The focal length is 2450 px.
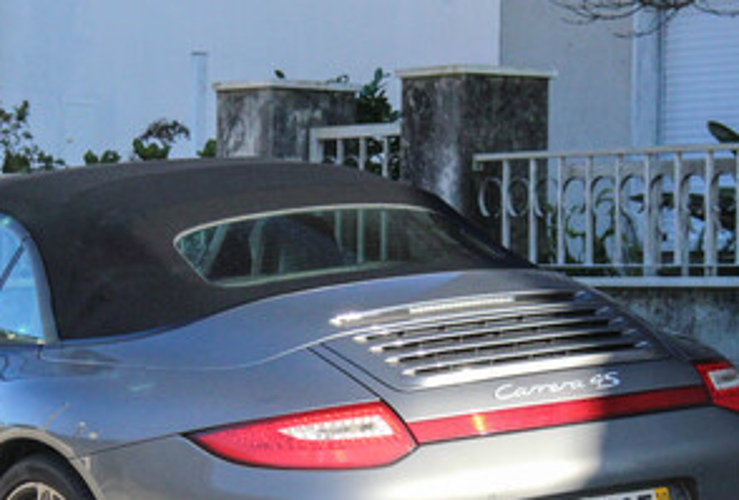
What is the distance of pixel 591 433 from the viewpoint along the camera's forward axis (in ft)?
21.1

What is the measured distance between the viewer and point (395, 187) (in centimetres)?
764

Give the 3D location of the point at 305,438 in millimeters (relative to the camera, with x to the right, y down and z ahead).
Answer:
(-158, 465, 6039)

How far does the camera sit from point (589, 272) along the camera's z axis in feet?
31.1

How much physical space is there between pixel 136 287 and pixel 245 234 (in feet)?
1.33

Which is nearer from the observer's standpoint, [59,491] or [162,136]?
[59,491]

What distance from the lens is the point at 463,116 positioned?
32.0 feet

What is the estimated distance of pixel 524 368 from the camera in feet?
21.2

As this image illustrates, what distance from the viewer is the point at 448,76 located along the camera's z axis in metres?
9.74

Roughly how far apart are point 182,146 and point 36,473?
17114 mm

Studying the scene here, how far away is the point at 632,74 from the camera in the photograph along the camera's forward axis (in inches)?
667

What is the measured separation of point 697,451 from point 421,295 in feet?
2.79

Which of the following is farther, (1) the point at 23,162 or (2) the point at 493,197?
(1) the point at 23,162

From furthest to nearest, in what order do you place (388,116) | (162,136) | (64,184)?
(162,136), (388,116), (64,184)

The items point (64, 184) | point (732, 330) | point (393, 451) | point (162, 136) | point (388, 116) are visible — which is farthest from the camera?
point (162, 136)

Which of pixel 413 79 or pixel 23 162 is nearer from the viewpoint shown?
pixel 413 79

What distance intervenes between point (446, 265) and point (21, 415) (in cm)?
134

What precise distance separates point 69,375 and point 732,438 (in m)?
1.81

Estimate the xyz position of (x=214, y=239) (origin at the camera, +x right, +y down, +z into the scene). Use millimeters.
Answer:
(-438, -29, 6939)

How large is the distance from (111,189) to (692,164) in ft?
8.71

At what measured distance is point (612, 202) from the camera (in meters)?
9.33

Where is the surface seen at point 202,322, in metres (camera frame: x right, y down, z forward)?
(-0.44, 0.19, 6.50)

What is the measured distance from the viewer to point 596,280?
30.3 feet
